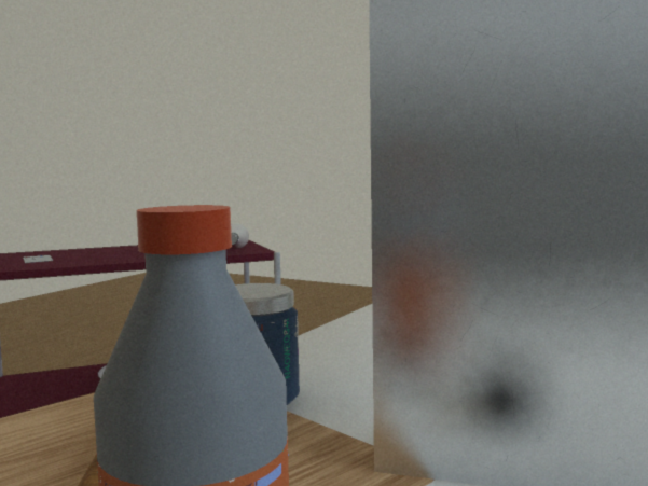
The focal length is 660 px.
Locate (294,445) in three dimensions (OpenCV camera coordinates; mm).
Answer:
(-22, 150, 490)

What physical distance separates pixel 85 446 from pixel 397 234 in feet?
0.932

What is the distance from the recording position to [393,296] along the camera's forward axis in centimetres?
42.8

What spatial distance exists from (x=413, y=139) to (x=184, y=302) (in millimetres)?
245

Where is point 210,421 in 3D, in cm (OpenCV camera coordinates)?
(-3.3, 5.2, 19.3)

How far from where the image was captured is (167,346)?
19.8cm

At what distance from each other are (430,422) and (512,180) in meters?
0.164

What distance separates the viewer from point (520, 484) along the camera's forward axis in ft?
1.379

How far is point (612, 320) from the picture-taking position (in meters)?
0.392

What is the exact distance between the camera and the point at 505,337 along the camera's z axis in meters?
0.411

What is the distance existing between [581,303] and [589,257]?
0.028 metres

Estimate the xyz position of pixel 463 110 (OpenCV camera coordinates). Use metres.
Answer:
(0.084, -0.080, 0.400)

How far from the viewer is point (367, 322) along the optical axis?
2.787 feet

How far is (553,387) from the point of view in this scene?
16.01 inches

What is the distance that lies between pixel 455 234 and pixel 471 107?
0.078 metres

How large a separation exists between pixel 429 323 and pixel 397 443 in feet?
0.280

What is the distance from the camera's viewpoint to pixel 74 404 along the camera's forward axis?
0.579m

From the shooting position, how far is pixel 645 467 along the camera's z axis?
0.397 meters
